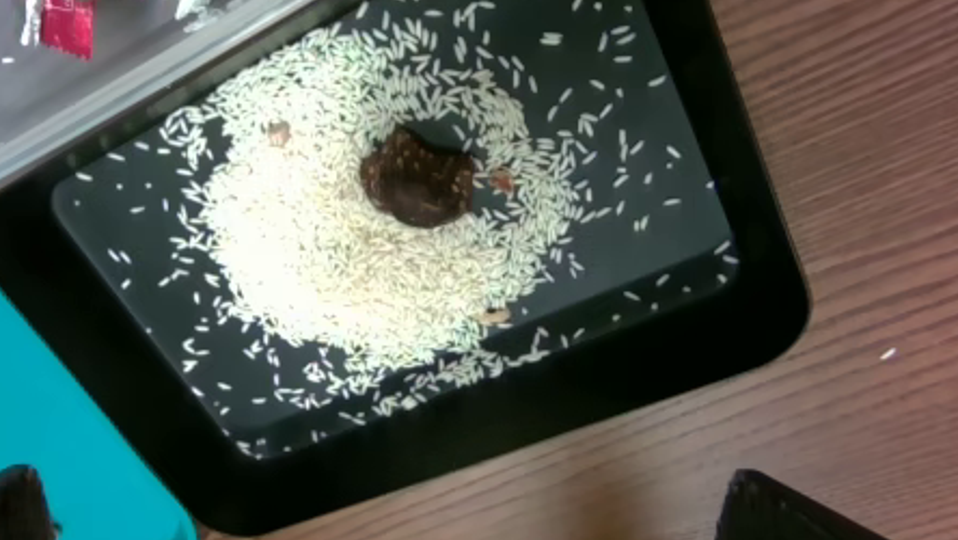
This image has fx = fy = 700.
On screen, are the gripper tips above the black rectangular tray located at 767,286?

no

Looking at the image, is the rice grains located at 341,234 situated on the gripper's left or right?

left

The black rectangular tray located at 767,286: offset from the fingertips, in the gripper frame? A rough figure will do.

right by 15 cm, down by 5 cm, forward by 17 cm

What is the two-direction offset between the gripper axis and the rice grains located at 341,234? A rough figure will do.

left by 2 cm, down by 4 cm

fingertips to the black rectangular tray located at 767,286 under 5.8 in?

no

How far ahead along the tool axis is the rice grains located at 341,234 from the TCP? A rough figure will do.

19 cm

